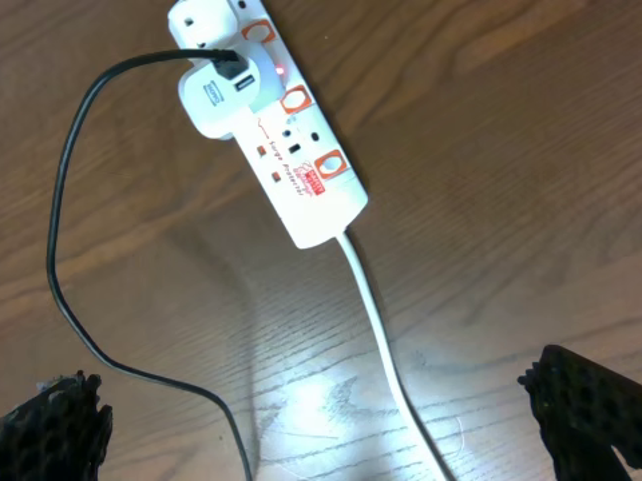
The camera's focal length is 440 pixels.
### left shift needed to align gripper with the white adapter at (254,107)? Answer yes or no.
yes

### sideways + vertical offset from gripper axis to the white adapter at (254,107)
1.3 inches left; 1.2 inches up

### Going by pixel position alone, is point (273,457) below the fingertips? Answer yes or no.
yes

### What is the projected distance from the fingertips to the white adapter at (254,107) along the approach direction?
9.1 inches

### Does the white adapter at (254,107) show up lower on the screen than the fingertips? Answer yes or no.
no

